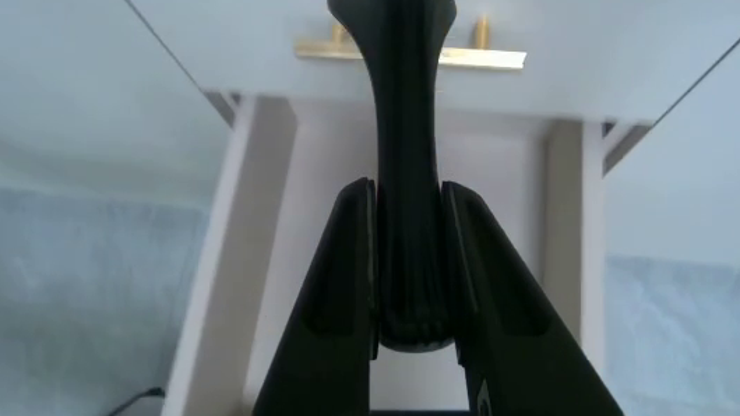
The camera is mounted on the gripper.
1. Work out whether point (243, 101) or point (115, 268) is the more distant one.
Point (115, 268)
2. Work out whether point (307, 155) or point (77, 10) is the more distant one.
Point (307, 155)
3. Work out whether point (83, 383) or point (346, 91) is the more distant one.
Point (83, 383)
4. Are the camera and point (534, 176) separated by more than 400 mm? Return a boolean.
True
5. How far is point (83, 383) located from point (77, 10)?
Approximately 918 mm
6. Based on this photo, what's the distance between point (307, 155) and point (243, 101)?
Approximately 133 mm
